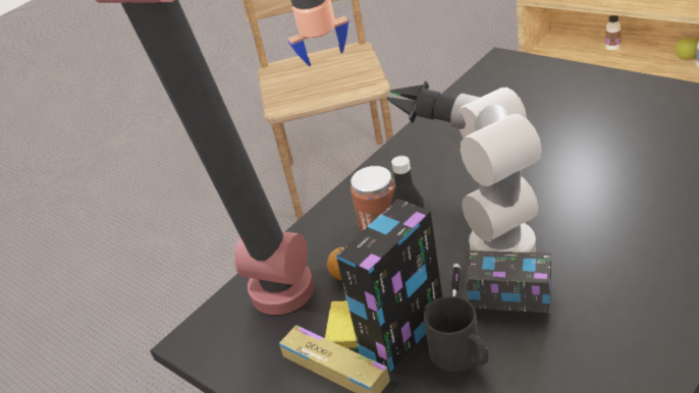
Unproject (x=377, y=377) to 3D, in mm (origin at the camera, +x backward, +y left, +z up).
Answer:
(-1240, -44, -289)

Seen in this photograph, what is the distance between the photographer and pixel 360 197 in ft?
4.952

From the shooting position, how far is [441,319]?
1307 mm

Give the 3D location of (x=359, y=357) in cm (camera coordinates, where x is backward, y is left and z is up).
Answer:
(-127.8, -1.6, -26.6)

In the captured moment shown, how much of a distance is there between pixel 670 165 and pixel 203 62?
39.36 inches

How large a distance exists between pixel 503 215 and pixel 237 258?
18.93 inches

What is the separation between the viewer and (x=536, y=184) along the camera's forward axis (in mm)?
1616

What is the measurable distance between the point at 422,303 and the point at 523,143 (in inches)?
12.39

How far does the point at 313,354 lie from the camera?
129.9 cm

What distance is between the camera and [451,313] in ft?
4.269

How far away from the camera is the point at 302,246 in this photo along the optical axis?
1426mm

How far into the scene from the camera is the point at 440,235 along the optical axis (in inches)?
60.63

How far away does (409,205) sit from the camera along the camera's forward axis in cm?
125.4

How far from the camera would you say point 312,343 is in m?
1.319

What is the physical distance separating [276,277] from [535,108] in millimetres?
811

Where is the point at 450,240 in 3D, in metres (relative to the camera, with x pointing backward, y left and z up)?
(-1.523, -0.198, -0.087)

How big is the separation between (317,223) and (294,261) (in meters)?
0.241

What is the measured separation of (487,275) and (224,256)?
1.608 meters
